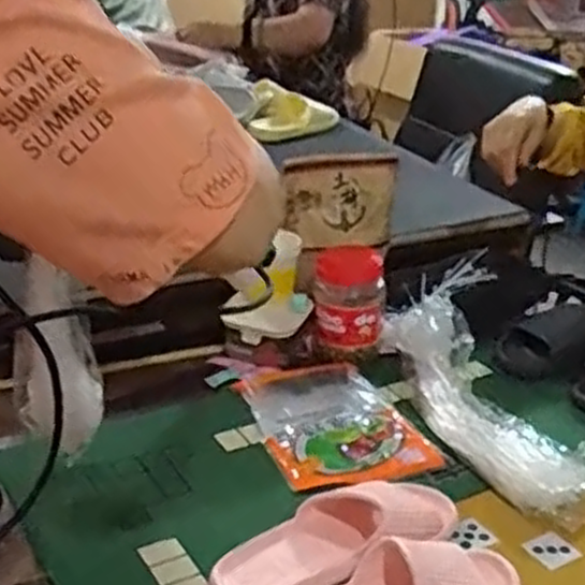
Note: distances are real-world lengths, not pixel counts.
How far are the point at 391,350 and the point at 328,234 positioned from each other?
6.98 inches

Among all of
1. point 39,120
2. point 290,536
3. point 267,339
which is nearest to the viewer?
point 39,120

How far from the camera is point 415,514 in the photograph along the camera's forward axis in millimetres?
743

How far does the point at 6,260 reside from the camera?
76.8 cm

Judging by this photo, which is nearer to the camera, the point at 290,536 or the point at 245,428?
the point at 290,536

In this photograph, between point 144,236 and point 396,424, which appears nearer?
point 144,236

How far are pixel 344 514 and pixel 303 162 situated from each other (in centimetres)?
52.8

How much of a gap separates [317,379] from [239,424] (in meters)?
0.132

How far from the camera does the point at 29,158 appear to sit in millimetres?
432

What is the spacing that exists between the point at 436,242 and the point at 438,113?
2.611 ft

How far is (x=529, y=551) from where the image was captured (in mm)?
783

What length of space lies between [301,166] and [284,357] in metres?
0.250

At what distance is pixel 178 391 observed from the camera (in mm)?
1098

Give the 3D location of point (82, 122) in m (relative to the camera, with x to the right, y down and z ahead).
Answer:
(-0.099, -0.078, 0.427)

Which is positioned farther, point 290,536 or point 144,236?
point 290,536

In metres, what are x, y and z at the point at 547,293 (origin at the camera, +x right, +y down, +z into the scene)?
(0.391, 0.004, 1.291)

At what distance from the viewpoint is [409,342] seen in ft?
3.626

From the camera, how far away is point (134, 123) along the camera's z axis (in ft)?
1.423

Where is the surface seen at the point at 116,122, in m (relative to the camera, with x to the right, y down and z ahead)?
(-0.083, -0.078, 0.429)

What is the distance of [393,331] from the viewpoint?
1.123 meters

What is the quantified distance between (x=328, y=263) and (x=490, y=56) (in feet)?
3.202

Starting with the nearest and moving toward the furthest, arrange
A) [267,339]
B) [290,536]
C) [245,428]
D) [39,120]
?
[39,120], [290,536], [245,428], [267,339]

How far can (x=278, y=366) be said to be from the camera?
1.114m
